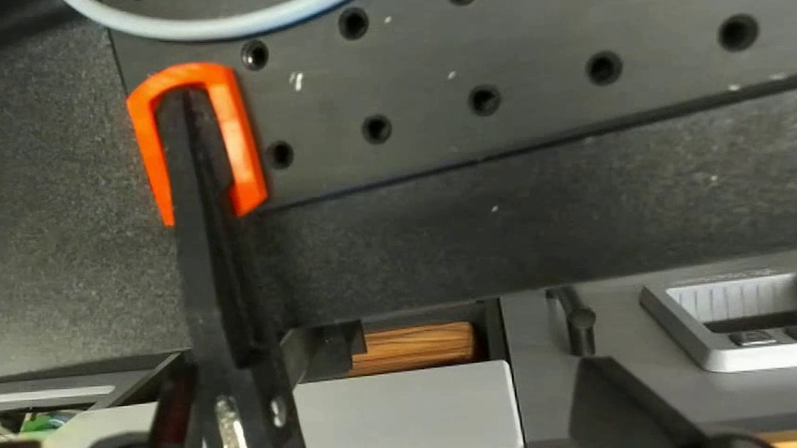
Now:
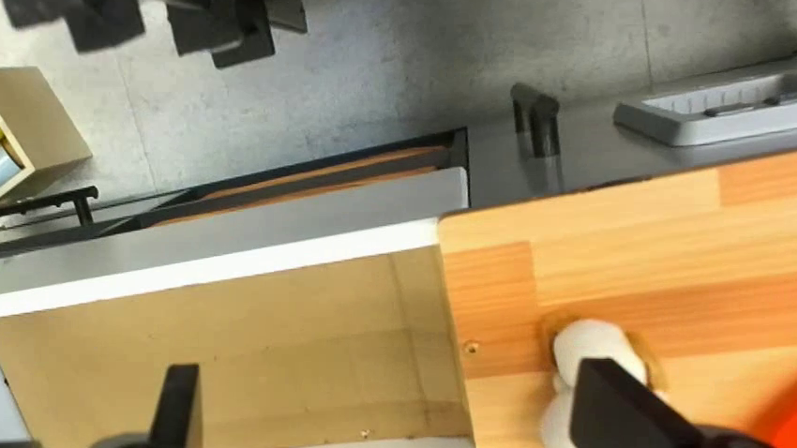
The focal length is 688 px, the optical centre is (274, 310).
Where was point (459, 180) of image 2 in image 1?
[506, 384]
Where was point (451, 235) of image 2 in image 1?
out of view
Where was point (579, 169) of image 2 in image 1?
hidden
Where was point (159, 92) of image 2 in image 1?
hidden
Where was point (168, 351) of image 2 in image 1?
out of view
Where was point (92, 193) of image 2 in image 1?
hidden
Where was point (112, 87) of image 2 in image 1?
hidden
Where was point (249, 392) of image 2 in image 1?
out of view
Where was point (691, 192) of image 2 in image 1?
out of view
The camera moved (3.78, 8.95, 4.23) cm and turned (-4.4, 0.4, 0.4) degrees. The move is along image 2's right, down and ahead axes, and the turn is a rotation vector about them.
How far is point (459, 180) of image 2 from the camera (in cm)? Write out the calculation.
Same point in image 1: (506, 384)
Lens distortion: small
With the camera's turn undone = (506, 384) rotated by (4.4, -0.4, -0.4) degrees = (500, 329)
Shift in y = 329 - 180 = 149 px
Pixels from centre = 329 - 310 = 19 px
Depth = (focal length · move down - pixels from centre · move ahead) / shift = (688 · 8.95 - 19 · 4.23) / 149 = (6157.6 - 80.37) / 149 = 6077.23 / 149 = 40.8 cm
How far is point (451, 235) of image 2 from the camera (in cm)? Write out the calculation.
Same point in image 1: out of view, so can't triangulate
Depth ≈ 30.2 cm
